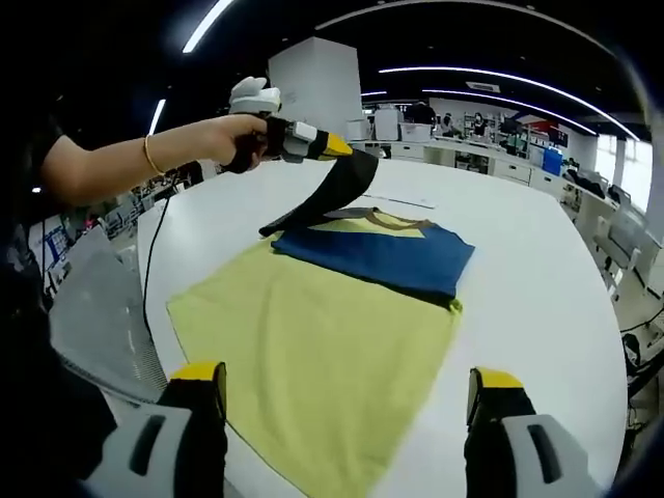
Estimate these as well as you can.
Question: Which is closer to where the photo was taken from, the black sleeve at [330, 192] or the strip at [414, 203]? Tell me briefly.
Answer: The black sleeve sits closer.

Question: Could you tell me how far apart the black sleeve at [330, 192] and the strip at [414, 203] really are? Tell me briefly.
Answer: About 259 mm, straight-line.

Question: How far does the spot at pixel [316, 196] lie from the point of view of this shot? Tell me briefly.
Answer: About 338 mm.

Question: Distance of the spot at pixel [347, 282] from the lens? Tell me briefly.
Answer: Depth: 284 mm.

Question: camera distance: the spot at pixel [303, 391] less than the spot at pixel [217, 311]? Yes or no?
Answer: yes

